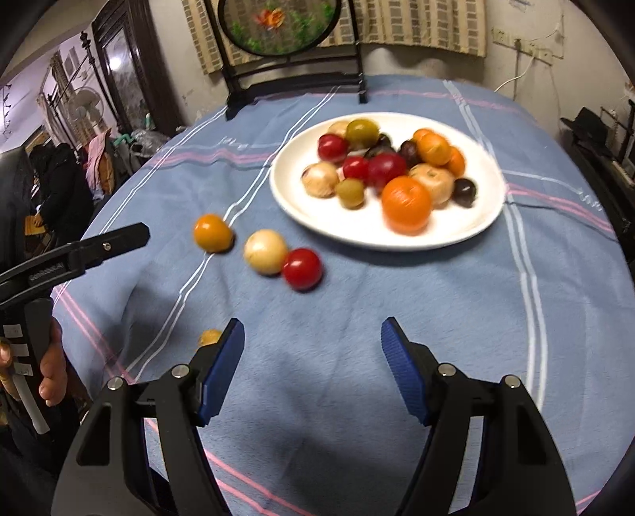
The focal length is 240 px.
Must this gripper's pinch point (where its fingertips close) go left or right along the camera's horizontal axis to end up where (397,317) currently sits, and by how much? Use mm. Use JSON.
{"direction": "right", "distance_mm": 58}

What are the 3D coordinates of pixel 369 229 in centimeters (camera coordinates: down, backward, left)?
(-2.7, -21.4, -4.9)

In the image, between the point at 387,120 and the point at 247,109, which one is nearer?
the point at 387,120

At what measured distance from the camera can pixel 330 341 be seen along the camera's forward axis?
0.16 m

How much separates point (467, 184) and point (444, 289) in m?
0.11

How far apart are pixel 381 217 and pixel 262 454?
217 millimetres

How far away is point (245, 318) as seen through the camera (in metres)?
0.19

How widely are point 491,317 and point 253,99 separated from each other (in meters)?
0.72

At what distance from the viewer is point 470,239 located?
0.19 m

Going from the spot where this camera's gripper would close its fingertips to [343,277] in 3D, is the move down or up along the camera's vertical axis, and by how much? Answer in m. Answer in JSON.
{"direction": "up", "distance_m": 0.023}

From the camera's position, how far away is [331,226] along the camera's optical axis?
223 millimetres

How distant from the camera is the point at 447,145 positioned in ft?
0.62

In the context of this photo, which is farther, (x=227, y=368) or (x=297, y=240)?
(x=297, y=240)

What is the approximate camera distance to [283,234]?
235 millimetres

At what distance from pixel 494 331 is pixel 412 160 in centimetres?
18.0

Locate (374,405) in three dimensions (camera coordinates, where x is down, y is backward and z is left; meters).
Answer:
(0.092, -0.132, -0.038)

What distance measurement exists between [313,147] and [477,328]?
0.28 meters

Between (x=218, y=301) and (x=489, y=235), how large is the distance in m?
0.26

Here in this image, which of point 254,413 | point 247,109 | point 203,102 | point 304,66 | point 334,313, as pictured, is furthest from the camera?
point 203,102

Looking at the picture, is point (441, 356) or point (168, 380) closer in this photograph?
point (168, 380)

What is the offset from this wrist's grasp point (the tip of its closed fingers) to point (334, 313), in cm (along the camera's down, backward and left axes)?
(0.2, -4.6, -1.3)

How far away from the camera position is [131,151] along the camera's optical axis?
106.0 cm

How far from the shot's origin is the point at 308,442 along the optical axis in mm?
122

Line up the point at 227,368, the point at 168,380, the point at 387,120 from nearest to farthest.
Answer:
the point at 168,380 → the point at 227,368 → the point at 387,120

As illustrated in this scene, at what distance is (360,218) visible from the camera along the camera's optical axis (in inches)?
8.82

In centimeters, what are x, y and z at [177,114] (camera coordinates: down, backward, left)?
(-102.9, -130.0, 97.0)

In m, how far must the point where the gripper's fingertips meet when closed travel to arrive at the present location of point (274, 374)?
0.06
